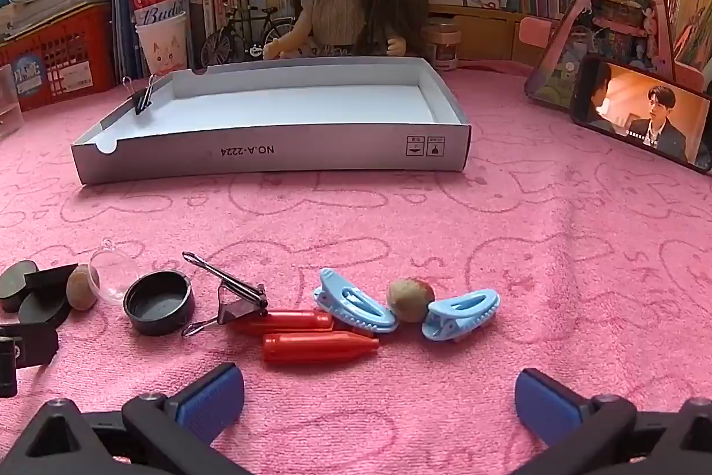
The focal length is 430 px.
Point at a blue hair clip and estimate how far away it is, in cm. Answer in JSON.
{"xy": [348, 303], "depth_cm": 17.6}
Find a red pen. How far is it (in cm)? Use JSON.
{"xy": [338, 345], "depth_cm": 16.5}
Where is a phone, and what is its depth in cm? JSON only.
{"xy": [639, 108], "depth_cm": 36.4}
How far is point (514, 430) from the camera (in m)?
0.144
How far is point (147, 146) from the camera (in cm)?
26.4
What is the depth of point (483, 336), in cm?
18.0
